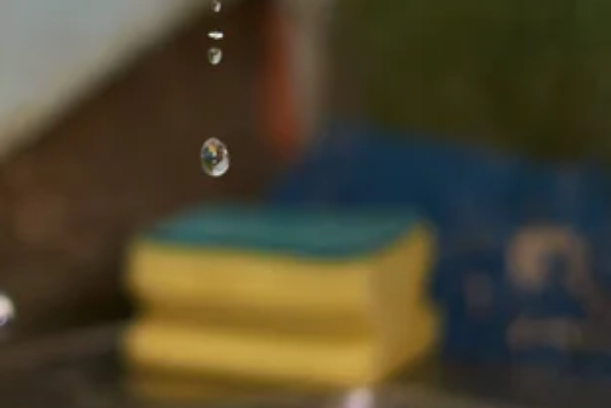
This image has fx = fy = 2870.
<question>Checking: how far is the sponge at x=282, y=294 from my camera right now?</question>
<answer>87.9 centimetres</answer>
<question>Where along the depth axis is pixel x=40, y=381, counting from the camera?</question>
<answer>89.9 centimetres</answer>
<question>Find the distance between pixel x=178, y=316 and the camera.</question>
<answer>90.4 centimetres</answer>
<question>does the camera sit more than 200 centimetres from pixel x=608, y=93</question>
<answer>no</answer>
<question>Report the point-to-point distance between pixel x=446, y=168 and the sponge at x=282, y=294.</question>
<answer>11.6 centimetres</answer>
<question>Can you tell how far pixel x=446, y=168 is from the camera?</question>
<answer>96.9 centimetres</answer>
